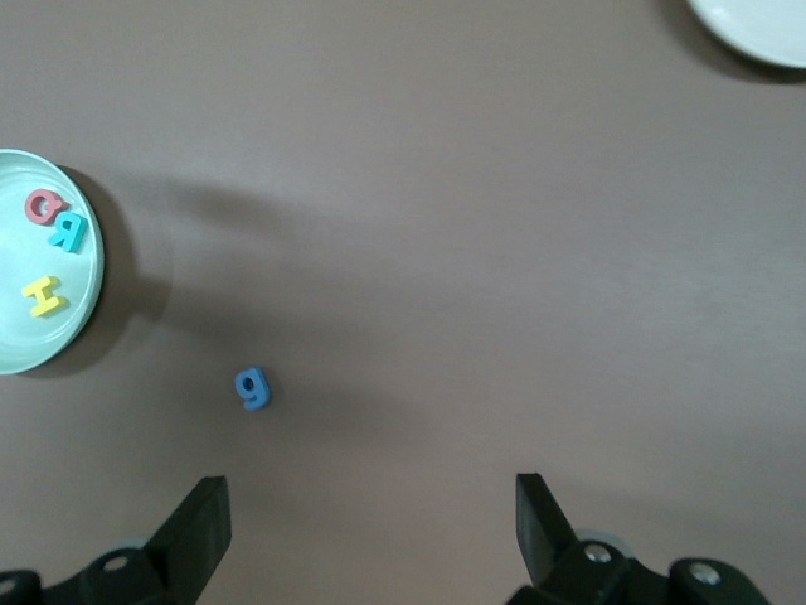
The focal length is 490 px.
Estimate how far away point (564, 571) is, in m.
0.099
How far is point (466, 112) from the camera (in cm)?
38.5
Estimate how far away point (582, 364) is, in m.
0.369
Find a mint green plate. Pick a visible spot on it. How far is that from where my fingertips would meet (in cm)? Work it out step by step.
Where the fingertips would meet: pixel (373, 482), depth: about 16.4 cm
Mint green plate: pixel (32, 340), depth: about 43.3 cm
Forward = object depth - fingertip depth = 43.3 - 16.4 = 26.9 cm
Right of the fingertips: about -32.4 cm
Down from the fingertips: about -2.7 cm
Straight-line distance = sqrt(forward^2 + right^2 + down^2) = sqrt(26.9^2 + (-32.4)^2 + (-2.7)^2) = 42.2 cm
